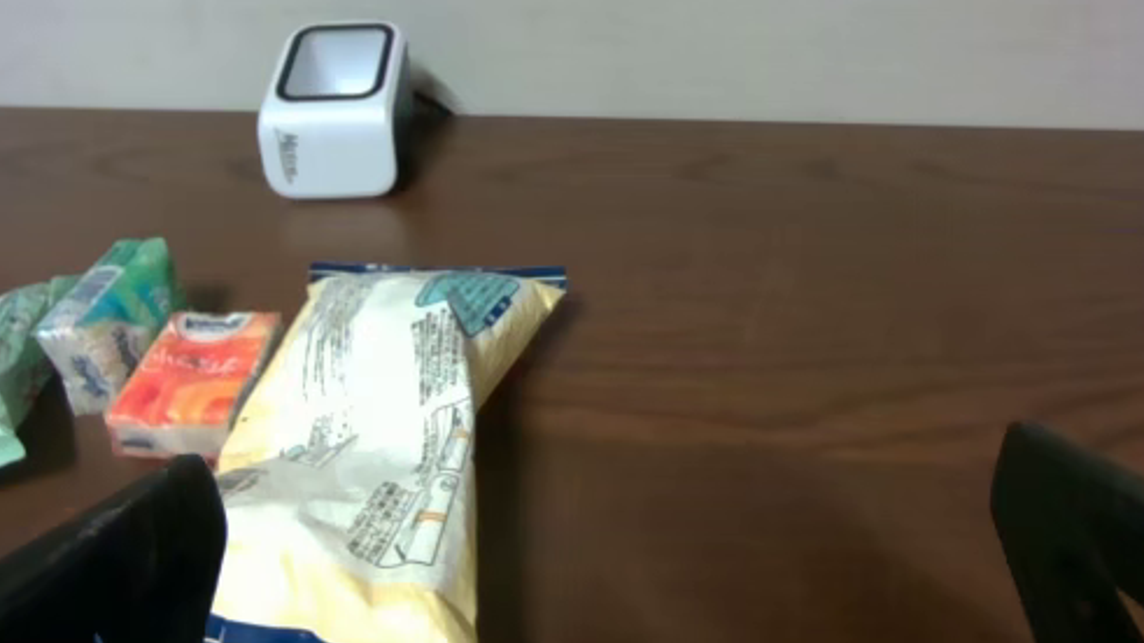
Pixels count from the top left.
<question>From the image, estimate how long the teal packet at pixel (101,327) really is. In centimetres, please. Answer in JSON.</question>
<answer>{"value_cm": 6.9}</answer>
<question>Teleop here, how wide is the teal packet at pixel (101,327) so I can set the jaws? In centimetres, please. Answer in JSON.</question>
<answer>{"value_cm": 4.2}</answer>
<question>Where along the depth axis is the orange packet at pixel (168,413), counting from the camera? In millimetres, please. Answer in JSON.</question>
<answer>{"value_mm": 302}</answer>
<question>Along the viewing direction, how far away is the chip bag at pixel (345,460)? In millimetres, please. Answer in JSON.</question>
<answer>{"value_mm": 264}</answer>
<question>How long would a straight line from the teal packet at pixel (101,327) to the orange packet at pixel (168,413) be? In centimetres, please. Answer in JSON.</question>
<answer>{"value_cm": 5.6}</answer>
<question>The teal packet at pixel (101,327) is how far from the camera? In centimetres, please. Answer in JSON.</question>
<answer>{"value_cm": 32.3}</answer>
